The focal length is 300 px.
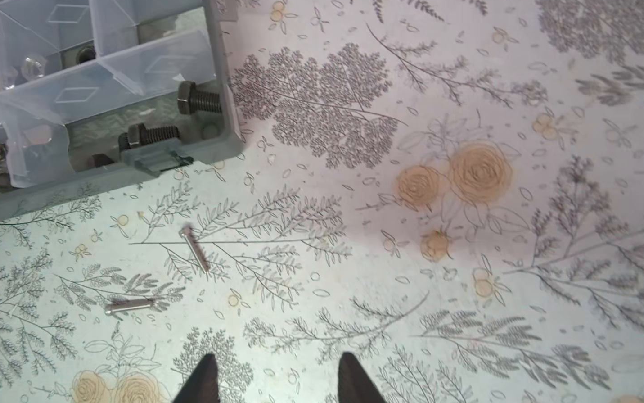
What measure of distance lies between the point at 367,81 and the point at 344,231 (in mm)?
107

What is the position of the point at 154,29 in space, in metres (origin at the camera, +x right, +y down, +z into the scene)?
(-0.143, -0.137, 0.239)

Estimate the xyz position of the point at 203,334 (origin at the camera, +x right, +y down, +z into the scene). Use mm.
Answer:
(-89, 92, 214)

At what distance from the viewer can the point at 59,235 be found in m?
0.222

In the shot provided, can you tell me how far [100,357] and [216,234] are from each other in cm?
12.7

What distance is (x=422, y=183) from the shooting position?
0.227 metres

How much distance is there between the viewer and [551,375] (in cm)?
21.4

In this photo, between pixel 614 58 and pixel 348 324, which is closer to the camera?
pixel 348 324

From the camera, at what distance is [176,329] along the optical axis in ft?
0.702

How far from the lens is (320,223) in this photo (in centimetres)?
22.4

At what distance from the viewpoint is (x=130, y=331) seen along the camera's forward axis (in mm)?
213

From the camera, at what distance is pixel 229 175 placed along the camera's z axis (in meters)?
0.227

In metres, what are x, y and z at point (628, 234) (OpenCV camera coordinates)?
(0.192, 0.020, 0.224)

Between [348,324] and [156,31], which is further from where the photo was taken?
[156,31]

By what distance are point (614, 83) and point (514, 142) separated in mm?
74

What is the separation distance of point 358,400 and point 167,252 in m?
0.194

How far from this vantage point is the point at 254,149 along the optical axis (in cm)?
23.0

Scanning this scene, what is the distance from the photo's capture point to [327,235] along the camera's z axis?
0.223m

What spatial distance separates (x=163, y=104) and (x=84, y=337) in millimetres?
183

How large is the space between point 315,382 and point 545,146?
21.7 centimetres
